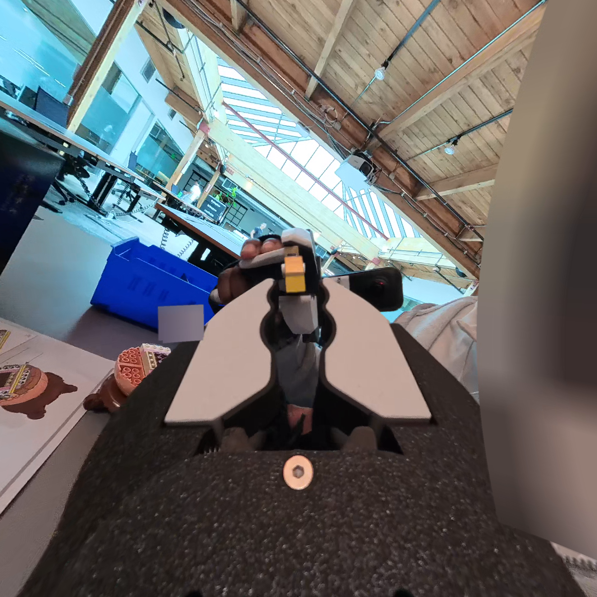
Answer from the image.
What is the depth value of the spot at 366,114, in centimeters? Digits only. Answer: 372.6
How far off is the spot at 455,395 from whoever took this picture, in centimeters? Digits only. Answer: 6.8
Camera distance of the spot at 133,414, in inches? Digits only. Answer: 2.6
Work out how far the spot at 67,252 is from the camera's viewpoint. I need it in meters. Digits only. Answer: 0.526
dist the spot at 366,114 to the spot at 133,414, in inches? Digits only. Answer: 185.5
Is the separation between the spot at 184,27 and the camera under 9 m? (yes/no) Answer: yes
